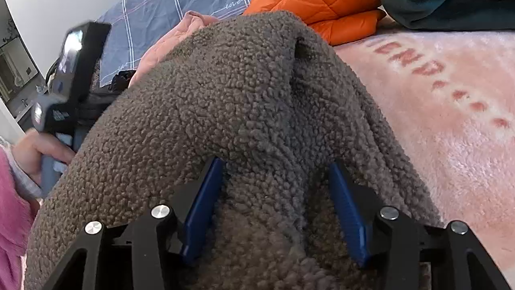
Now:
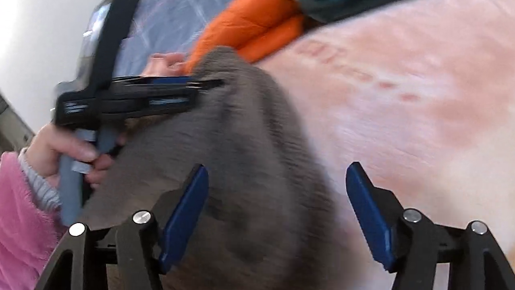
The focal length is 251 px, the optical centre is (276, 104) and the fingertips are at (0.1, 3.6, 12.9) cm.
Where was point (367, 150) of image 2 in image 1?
[478, 192]
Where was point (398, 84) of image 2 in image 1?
[511, 124]
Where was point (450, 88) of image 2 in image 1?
out of view
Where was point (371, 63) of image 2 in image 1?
[479, 92]
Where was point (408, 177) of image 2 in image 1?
out of view
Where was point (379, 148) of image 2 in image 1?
[493, 193]
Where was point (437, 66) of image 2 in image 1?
out of view
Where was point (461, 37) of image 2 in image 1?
out of view
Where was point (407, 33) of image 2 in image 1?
[512, 70]
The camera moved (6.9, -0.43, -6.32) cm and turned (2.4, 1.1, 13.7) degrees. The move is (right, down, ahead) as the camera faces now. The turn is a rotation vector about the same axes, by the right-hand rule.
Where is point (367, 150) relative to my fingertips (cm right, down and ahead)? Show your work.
Match in image 1: (478, 192)
Lens distortion: too large to triangulate
Depth ~ 17.3 cm
Right of the camera ~ 6.6 cm
Down from the camera ~ 3.3 cm
Offset = (right, down, depth) - fingertips = (6.6, 3.3, 17.3) - (0.1, 3.6, 12.9) = (6.5, -0.3, 4.4) cm
Is that point where the fingertips would close? no
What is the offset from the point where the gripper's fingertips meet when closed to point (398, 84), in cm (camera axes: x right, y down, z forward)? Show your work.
Match in image 1: (511, 124)
Lens distortion: too large to triangulate
Depth ~ 18.6 cm
Right of the camera ~ 9.9 cm
Down from the camera ~ -1.7 cm
Offset = (right, down, depth) - fingertips = (9.9, -1.7, 18.6) - (0.1, 3.6, 12.9) = (9.8, -5.3, 5.7) cm
Is that point where the fingertips would close? no
